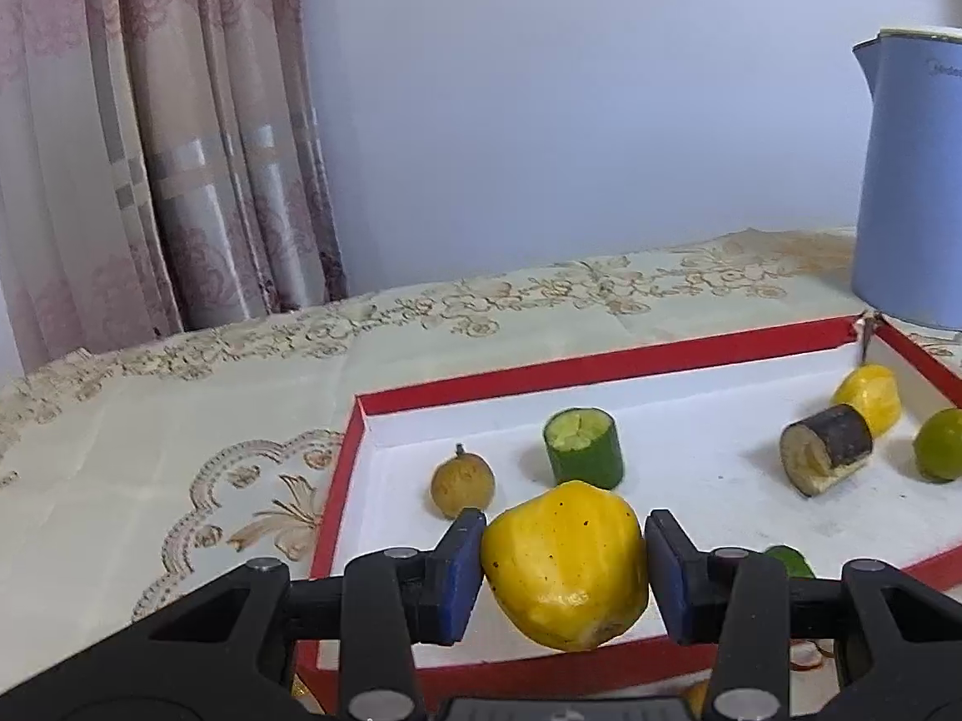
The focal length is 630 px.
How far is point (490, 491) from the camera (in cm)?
28.7
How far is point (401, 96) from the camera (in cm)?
110.8
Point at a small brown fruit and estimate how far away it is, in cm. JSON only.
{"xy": [461, 483], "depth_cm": 27.6}
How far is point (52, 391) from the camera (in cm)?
45.1
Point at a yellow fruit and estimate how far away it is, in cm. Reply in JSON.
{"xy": [563, 558], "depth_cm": 13.2}
